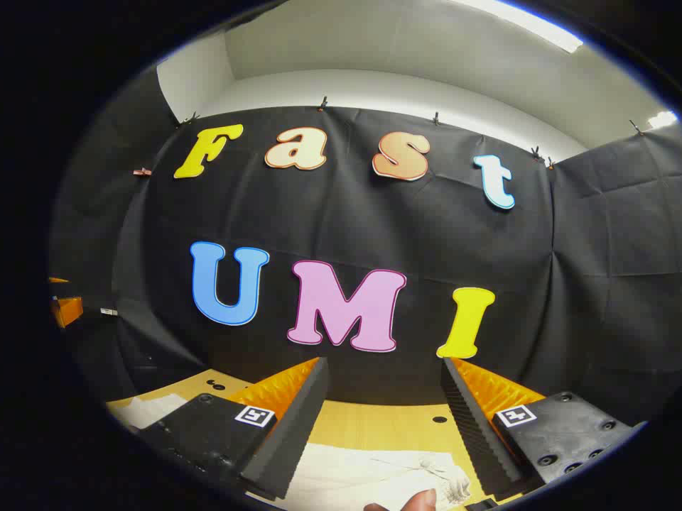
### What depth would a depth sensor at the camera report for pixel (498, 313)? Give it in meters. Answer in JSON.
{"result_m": 0.61}

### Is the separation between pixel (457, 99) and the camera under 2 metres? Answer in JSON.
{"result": true}

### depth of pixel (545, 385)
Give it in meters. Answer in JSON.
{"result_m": 0.46}

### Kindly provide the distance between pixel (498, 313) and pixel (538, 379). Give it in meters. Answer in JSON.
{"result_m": 0.41}

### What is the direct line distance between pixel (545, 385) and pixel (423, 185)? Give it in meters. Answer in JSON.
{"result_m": 1.00}

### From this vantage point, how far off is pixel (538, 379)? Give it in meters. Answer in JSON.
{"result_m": 0.50}

